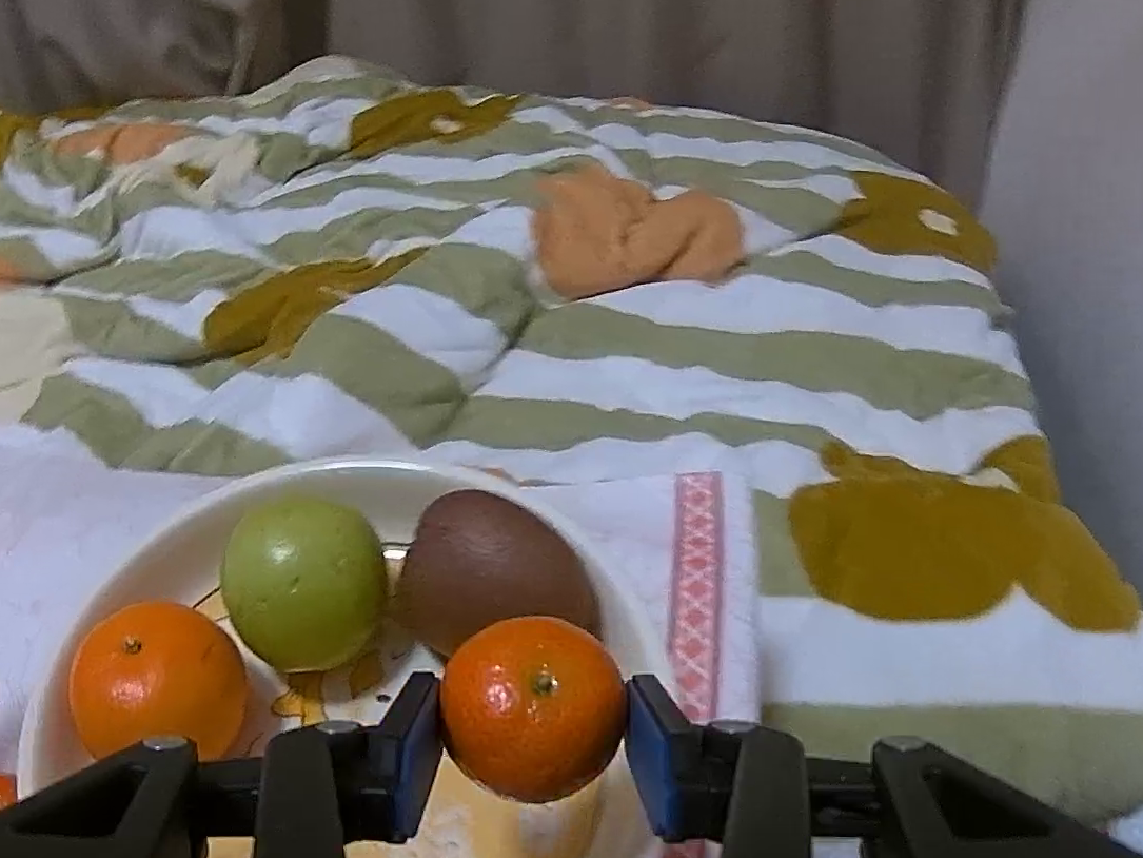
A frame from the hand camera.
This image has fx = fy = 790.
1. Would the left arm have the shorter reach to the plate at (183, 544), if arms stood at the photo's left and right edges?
Yes.
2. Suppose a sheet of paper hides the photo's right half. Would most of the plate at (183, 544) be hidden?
No.
